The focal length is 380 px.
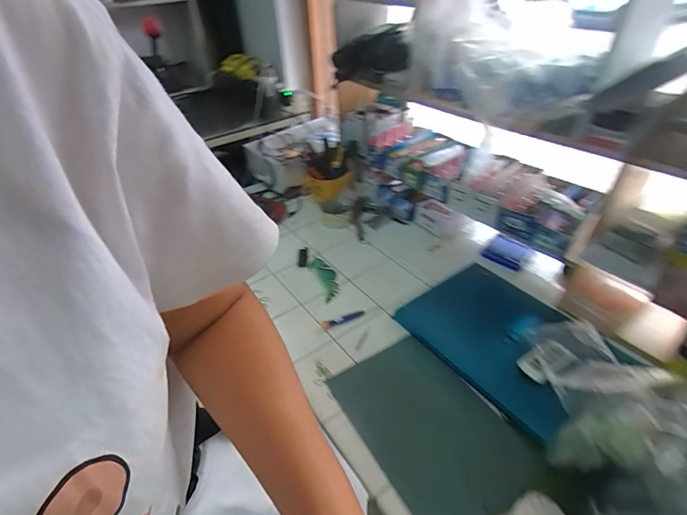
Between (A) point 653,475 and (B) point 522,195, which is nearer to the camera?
(A) point 653,475

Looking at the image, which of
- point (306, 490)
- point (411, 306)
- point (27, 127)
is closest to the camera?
point (27, 127)

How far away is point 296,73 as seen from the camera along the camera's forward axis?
1.257 meters

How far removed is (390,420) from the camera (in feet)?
1.885

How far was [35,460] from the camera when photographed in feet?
0.482

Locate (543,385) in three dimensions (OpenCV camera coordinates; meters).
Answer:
(0.296, 0.189, 0.561)

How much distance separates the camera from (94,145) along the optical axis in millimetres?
165

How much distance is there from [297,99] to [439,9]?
0.524 m

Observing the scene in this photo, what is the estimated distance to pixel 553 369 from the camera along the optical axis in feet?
1.871

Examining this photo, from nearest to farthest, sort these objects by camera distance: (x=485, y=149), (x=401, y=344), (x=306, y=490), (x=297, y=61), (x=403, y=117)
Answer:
(x=306, y=490) < (x=401, y=344) < (x=485, y=149) < (x=403, y=117) < (x=297, y=61)

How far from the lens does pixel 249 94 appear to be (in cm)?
118.6

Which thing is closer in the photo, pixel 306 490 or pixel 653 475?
pixel 306 490

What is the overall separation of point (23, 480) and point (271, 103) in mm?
1169

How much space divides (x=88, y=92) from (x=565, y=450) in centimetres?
58.2

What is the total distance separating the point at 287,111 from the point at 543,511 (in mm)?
1115

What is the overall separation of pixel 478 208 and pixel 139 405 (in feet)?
2.349

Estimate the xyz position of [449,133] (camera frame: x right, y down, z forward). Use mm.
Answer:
(282, -328, 1004)

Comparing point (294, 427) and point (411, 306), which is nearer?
point (294, 427)

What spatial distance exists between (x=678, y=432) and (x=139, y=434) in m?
0.448

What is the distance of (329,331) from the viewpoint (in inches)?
27.41

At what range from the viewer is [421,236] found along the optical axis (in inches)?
36.33

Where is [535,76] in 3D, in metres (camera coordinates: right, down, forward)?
(0.323, -0.305, 0.638)

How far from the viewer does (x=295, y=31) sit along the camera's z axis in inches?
48.03
